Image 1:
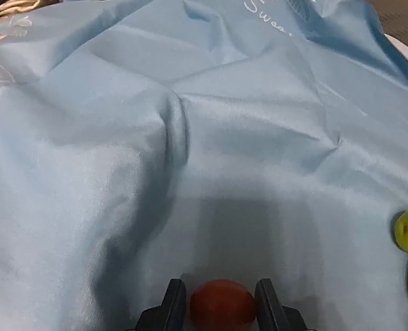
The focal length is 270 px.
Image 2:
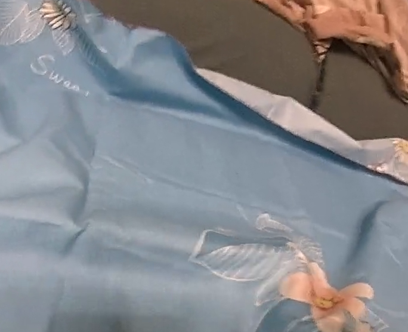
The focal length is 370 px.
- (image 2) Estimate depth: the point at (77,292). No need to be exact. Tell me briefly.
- Roughly 22 centimetres.
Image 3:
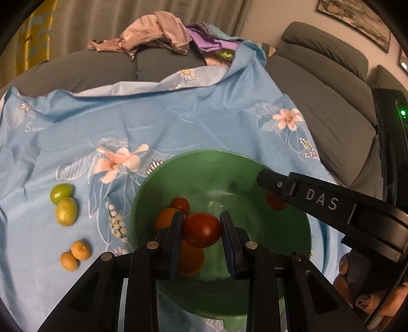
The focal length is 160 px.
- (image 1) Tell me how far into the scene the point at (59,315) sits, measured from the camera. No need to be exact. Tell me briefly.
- About 10 centimetres.
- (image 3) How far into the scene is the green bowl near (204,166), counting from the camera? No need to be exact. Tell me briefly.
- Around 22 centimetres.
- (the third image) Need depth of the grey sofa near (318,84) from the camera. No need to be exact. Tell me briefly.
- I'd estimate 50 centimetres.
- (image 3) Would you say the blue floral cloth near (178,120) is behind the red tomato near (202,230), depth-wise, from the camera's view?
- Yes
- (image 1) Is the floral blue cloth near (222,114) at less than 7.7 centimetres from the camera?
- No
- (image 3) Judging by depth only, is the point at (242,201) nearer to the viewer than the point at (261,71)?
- Yes
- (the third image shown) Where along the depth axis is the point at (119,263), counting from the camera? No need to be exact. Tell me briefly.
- It's 6 centimetres away.
